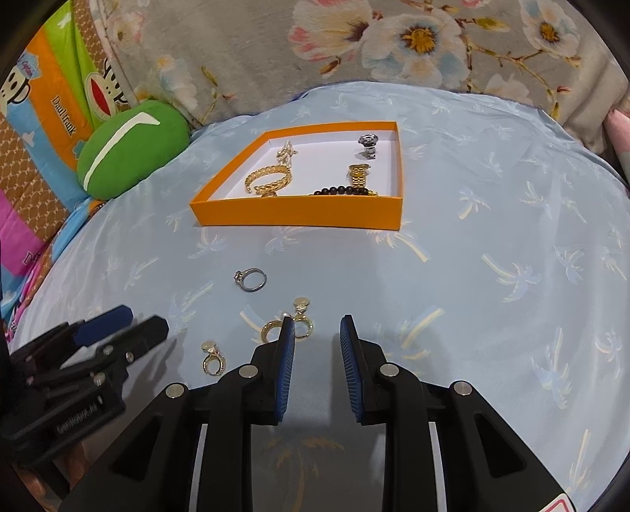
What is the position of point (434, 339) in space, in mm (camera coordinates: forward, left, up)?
(123, -67, -42)

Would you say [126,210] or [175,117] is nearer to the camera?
[126,210]

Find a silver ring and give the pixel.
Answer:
(252, 279)

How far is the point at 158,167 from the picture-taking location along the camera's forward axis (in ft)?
1.560

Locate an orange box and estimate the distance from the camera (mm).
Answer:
(299, 216), 202 mm

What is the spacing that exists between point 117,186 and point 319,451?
2.203 ft

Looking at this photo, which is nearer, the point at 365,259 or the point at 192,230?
the point at 365,259

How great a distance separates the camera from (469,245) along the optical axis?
6.40 inches

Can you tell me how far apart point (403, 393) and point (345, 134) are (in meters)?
0.346

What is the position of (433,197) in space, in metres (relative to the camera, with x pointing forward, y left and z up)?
(0.209, -0.112, 0.065)

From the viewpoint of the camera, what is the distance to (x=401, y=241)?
17.9 centimetres

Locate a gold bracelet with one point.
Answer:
(269,176)

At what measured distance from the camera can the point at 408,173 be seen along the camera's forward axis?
243 millimetres

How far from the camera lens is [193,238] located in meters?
0.233

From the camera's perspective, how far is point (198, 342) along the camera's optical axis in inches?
5.82

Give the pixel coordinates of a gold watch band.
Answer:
(359, 176)

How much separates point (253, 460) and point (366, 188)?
9.12 inches

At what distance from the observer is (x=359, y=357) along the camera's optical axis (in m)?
0.086

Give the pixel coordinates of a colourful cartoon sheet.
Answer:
[43,118]

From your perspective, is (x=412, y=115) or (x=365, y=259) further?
(x=412, y=115)

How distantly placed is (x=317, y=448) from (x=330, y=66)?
23.00 inches

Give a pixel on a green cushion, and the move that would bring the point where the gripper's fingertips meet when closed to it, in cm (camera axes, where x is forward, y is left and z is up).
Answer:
(132, 148), offset (30.1, 46.5, 33.0)

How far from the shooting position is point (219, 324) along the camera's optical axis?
0.156m
